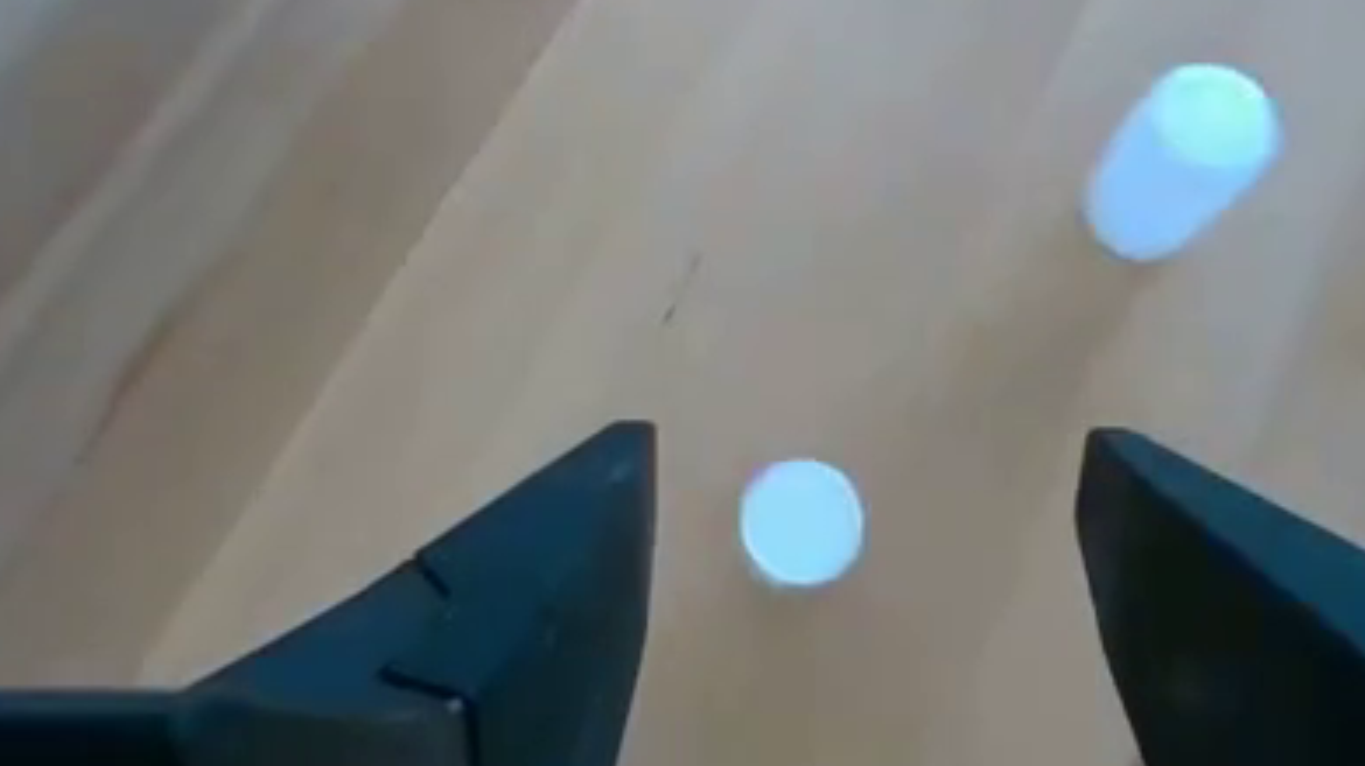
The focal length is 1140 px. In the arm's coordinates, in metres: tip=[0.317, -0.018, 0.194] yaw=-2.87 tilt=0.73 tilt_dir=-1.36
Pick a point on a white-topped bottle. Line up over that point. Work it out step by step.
White-topped bottle: at (1191, 152)
Where the gripper would land: (774, 646)
Gap right in the picture ≈ 0.099 m
Gap up in the picture ≈ 0.108 m
Picture right, in the arm's axes = (cos(yaw), sin(yaw)) = (cos(-2.87), sin(-2.87)) = (-0.963, -0.268)
Picture up, in the arm's axes = (-sin(yaw), cos(yaw)) = (0.268, -0.963)
Move = gap right × picture right + gap up × picture up = 0.099 × (-0.963, -0.268) + 0.108 × (0.268, -0.963) = (-0.066, -0.131) m
Goal = tip + move = (0.317, -0.018) + (-0.066, -0.131) = (0.251, -0.149) m
Distance to move = √((-0.066)² + (-0.131)²) = 0.147 m
Lined up before the move (within 0.02 m)? 0.147 ≥ 0.02, so no
